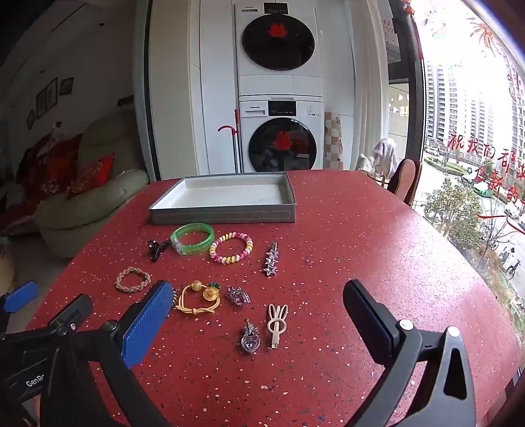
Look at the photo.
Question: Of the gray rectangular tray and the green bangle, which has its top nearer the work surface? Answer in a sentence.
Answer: Of the gray rectangular tray and the green bangle, the green bangle is less tall.

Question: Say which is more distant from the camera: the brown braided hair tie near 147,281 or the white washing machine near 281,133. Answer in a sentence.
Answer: Between the brown braided hair tie near 147,281 and the white washing machine near 281,133, the one lying at greater depth is the white washing machine.

